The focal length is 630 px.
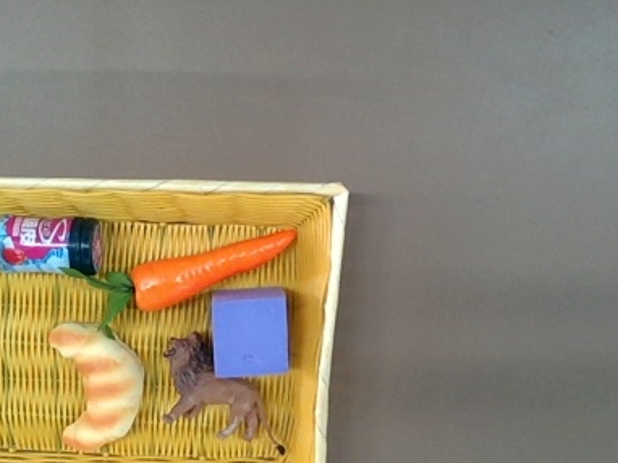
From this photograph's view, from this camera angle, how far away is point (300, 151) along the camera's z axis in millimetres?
541

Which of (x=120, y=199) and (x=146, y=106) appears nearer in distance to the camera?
(x=120, y=199)

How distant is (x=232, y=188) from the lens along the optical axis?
1.553 ft

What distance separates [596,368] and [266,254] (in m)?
0.322

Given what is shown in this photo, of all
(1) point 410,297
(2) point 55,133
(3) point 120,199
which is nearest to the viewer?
(3) point 120,199

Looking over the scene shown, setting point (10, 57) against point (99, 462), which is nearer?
point (10, 57)

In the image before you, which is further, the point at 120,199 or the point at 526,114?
the point at 526,114

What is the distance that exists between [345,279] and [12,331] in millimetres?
301

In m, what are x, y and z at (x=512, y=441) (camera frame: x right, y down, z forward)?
(0.189, 0.196, 0.585)

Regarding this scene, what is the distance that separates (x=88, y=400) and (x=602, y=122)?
1.645 feet

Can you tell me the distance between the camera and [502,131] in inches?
21.75

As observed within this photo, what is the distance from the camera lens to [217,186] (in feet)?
1.553

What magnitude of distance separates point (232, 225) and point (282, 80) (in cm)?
12.9

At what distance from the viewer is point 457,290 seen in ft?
1.854

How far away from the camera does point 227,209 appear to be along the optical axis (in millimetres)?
506

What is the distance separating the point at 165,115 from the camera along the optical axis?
529mm

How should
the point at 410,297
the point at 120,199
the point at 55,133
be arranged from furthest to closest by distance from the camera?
1. the point at 410,297
2. the point at 55,133
3. the point at 120,199

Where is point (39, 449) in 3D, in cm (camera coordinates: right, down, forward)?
(-25.1, 20.3, 55.2)

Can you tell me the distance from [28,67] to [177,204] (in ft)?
0.573

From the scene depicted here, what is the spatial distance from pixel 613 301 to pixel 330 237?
27.5 cm

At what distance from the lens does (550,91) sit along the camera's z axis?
55.1 cm

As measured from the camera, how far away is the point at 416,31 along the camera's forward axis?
537 millimetres

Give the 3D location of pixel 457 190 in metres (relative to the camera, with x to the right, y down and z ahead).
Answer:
(0.126, -0.035, 0.555)
